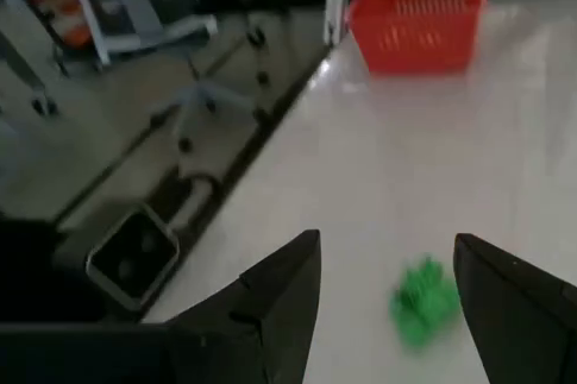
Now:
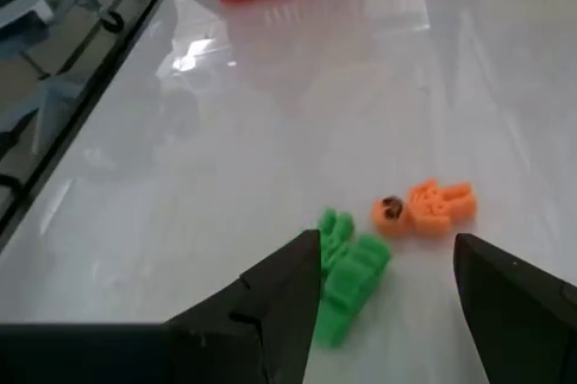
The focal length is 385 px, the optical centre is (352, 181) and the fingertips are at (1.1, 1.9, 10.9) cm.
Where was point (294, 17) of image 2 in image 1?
[427, 94]
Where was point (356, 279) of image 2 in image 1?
[438, 309]
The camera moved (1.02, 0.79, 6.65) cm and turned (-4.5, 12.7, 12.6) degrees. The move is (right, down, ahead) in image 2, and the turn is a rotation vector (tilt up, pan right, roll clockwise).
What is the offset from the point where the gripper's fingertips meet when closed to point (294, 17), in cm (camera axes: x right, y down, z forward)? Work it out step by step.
In image 1: (427, 94)
Lens distortion: small
With the camera's turn undone = (427, 94) rotated by (4.5, -12.7, -12.6) degrees = (318, 58)
Disparity in y = 58 - 17 = 41 px
Pixels from centre = 58 - 181 = -123 px
Depth = (focal length * move down - pixels from centre * move ahead) / disparity = (385 * 0.79 - (-123) * 6.65) / 41 = (304.15 - (-817.95)) / 41 = 1122.1 / 41 = 27.4 cm
Right of the camera ≈ -4.1 cm
Down from the camera ≈ -11.8 cm
From the fingertips = (right, down, depth) - fingertips = (-4.1, -11.8, 27.4) - (1.1, 1.9, 10.9) = (-5.2, -13.7, 16.5) cm
Between the fingers? no
